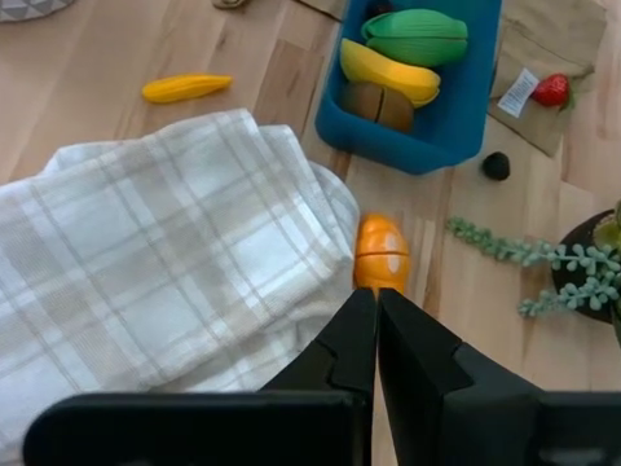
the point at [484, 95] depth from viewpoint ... 31.6 cm.
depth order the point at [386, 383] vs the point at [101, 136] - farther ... The point at [101, 136].
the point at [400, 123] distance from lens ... 32.0 cm.
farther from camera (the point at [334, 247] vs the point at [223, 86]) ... The point at [223, 86].
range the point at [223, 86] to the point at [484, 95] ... 20.3 cm.
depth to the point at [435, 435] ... 6.2 cm.
